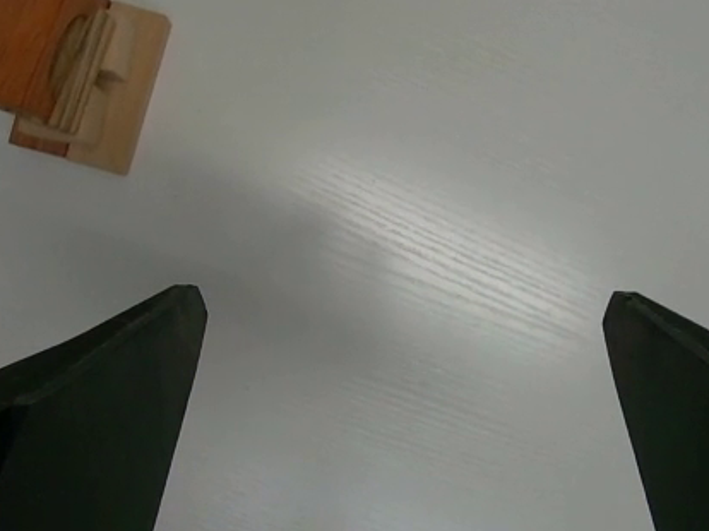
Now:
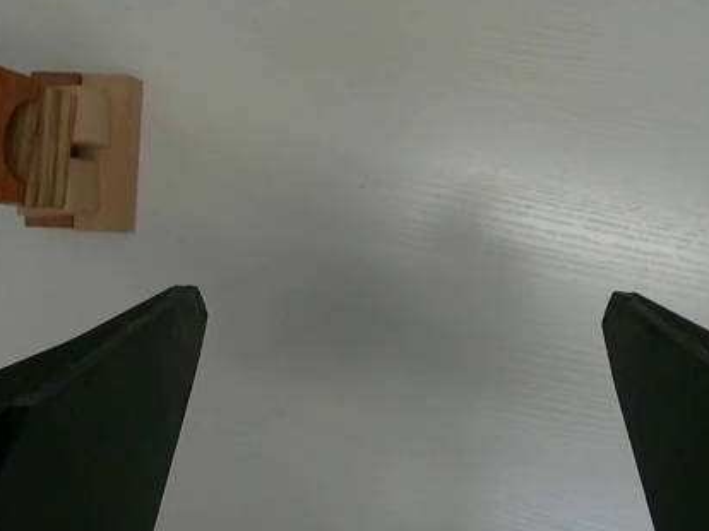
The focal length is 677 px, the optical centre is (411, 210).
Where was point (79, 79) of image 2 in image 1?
[108, 5]
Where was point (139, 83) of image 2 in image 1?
[169, 25]
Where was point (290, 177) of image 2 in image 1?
[305, 157]
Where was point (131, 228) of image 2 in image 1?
[124, 172]
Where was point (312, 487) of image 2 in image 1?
[260, 467]
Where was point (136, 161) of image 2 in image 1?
[146, 104]
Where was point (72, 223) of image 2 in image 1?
[65, 152]
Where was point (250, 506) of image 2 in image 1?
[191, 478]
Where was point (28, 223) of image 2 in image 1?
[13, 140]
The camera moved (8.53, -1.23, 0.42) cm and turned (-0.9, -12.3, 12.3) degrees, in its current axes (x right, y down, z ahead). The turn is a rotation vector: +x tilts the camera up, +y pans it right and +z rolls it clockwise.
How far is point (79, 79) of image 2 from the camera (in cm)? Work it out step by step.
Same point in image 1: (108, 5)
Lens distortion: small
Without the rotation = (108, 5) rotated by (0.9, 12.3, -12.3) degrees = (233, 59)
Shift in x = 233 - 79 = 154 px
Pixels from centre = 233 - 411 = -178 px
Depth = (focal length * move right - pixels from centre * move ahead) / shift = (677 * 8.53 - (-178) * 0.42) / 154 = (5774.81 - (-74.76)) / 154 = 5849.57 / 154 = 38.0 cm
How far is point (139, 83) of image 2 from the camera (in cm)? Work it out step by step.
Same point in image 1: (169, 25)
Lens distortion: small
Without the rotation = (169, 25) rotated by (0.9, 12.3, -12.3) degrees = (289, 62)
Shift in x = 289 - 139 = 150 px
Pixels from centre = 289 - 411 = -122 px
Depth = (focal length * move right - pixels from centre * move ahead) / shift = (677 * 8.53 - (-122) * 0.42) / 150 = (5774.81 - (-51.24)) / 150 = 5826.05 / 150 = 38.8 cm
